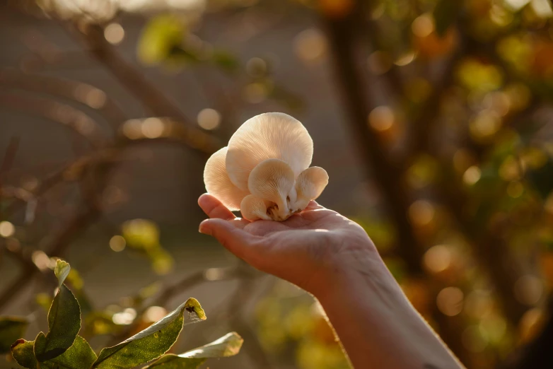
<question>What's the z-distance of the mushroom cap at (268, 145) from the camera? No need to be exact. Don't use digits.</question>
<answer>seventy-five centimetres</answer>
<question>What's the z-distance of the surface at (217, 203) from the camera? No need to be exact. Don't use digits.</question>
<answer>seventy-six centimetres</answer>
<question>What's the z-distance of the green leaf at (150, 339) from the camera? No need to be exact. Don't use digits.</question>
<answer>fifty-seven centimetres</answer>
<question>What's the z-distance of the surface at (99, 44) from the camera? No need to be exact. Don't use digits.</question>
<answer>one hundred six centimetres</answer>
<question>What's the z-distance of the white mushroom at (266, 169) from the camera? No need to be exact. Don't use digits.</question>
<answer>seventy-three centimetres</answer>
<question>What's the z-distance of the surface at (325, 237) from the camera? No need to be exact. Don't use digits.</question>
<answer>sixty-eight centimetres</answer>
<question>What's the distance from my viewpoint to the surface at (264, 155)? No need to be exact. Don't use digits.</question>
<answer>seventy-six centimetres</answer>
<question>What is the Euclidean distance between the surface at (99, 44) and the white mushroom at (266, 169)? No need to be exact. Don't use digits.</question>
<answer>forty-two centimetres</answer>
